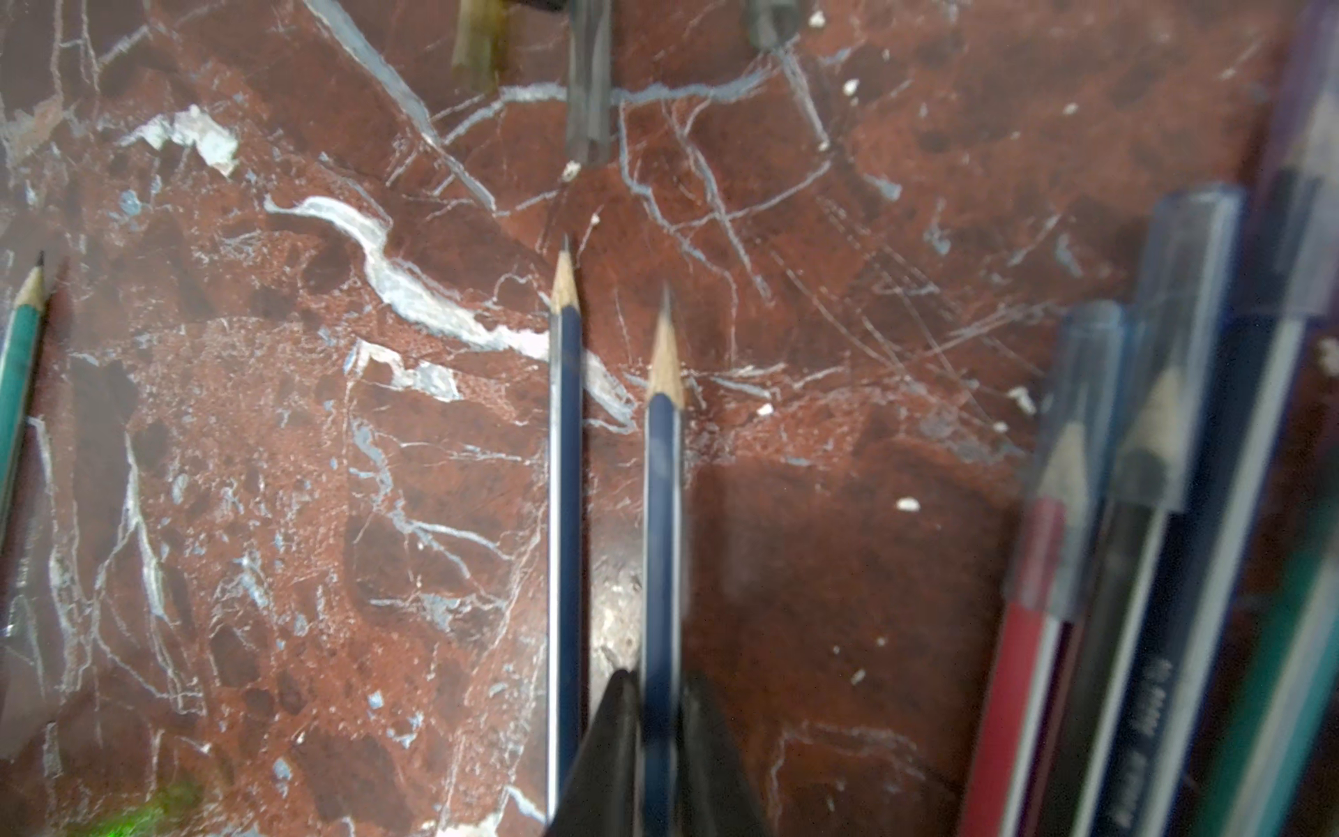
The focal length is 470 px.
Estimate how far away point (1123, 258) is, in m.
0.079
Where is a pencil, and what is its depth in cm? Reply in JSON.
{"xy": [565, 321], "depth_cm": 10.1}
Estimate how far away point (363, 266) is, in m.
0.124
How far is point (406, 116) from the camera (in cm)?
12.2
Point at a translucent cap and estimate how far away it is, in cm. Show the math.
Location: (1197, 219)
Endpoints: (1138, 504), (1203, 186)
Size in the image = sqrt((1203 - 1138)^2 + (504 - 186)^2) = 325 px
Physical size: about 4.6 cm
Depth = focal length * physical size / size in the image = 470 * 4.6 / 325 = 6.7 cm
